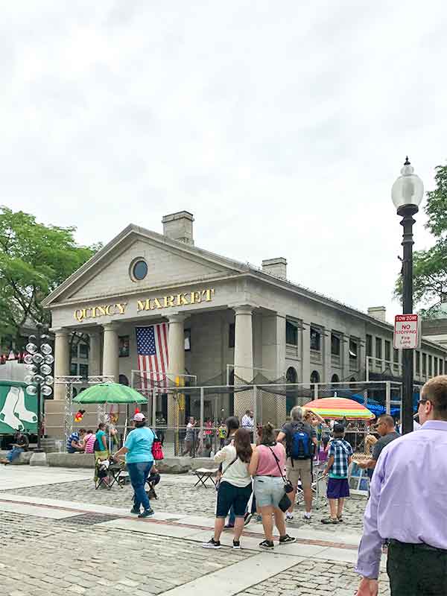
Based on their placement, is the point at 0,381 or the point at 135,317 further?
the point at 135,317

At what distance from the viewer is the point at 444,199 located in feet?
92.4

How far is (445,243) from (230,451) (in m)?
22.5

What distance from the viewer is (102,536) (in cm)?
980

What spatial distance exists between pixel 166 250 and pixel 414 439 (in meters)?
37.7

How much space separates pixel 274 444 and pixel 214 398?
25.6 m

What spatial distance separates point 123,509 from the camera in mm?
12445

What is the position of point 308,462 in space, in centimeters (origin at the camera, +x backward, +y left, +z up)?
(-1145, -146, -283)

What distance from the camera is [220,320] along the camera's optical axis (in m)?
42.5

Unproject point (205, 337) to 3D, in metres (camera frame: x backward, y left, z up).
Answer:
(-43.19, 1.19, -2.59)

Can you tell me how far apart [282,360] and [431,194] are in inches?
578

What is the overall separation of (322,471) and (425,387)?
41.7ft

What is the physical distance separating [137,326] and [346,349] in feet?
52.0

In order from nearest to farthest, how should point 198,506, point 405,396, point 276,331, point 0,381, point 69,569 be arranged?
point 69,569
point 405,396
point 198,506
point 0,381
point 276,331

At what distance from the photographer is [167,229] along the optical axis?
42.8 meters

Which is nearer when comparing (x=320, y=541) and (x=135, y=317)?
(x=320, y=541)

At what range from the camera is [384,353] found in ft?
181

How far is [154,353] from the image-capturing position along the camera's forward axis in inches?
1447

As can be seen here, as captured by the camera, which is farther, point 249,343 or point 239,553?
point 249,343

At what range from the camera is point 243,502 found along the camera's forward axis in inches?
358

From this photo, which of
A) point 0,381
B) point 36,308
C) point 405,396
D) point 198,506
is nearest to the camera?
point 405,396

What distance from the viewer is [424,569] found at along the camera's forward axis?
10.7 ft

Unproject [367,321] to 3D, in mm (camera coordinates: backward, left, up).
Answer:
(-50375, -10930, -1779)
